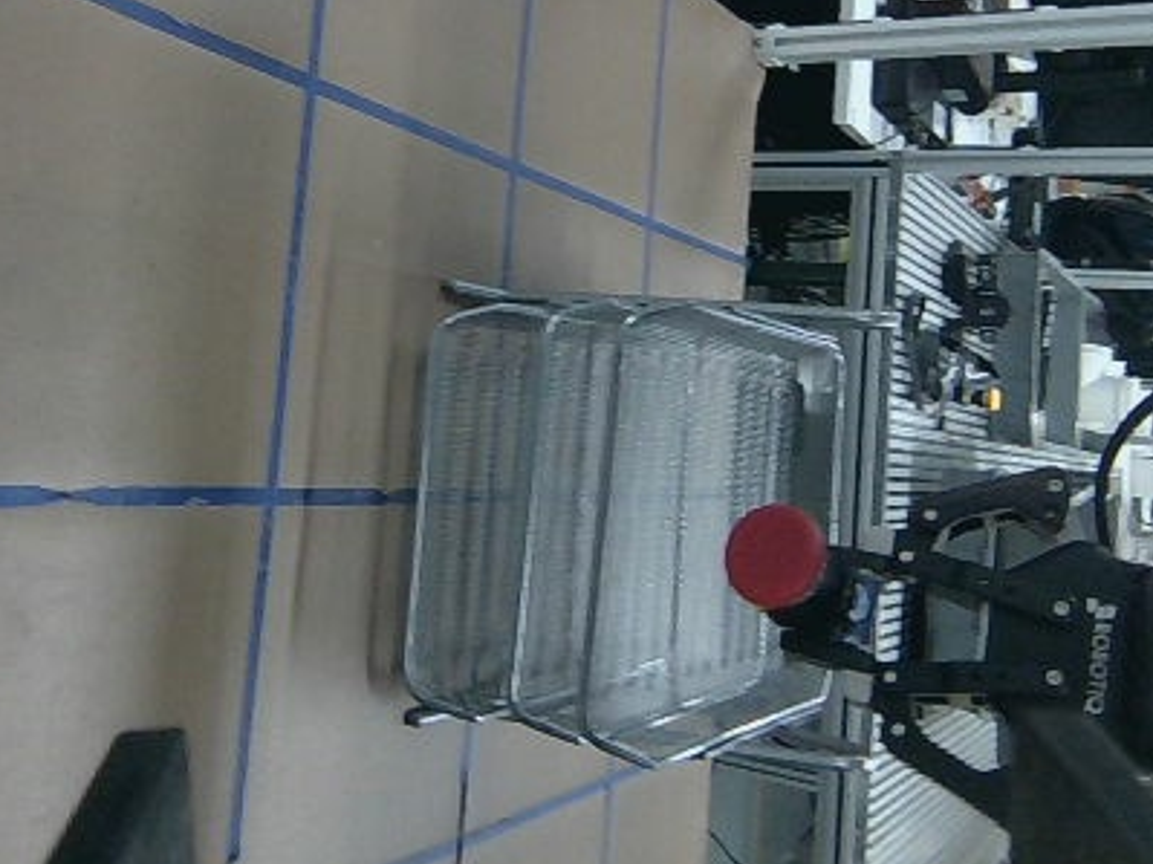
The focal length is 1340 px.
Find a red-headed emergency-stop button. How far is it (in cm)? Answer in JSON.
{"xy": [773, 553], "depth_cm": 60.5}
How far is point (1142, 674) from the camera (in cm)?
48.6
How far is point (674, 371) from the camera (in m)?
0.855
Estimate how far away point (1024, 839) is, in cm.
14.2
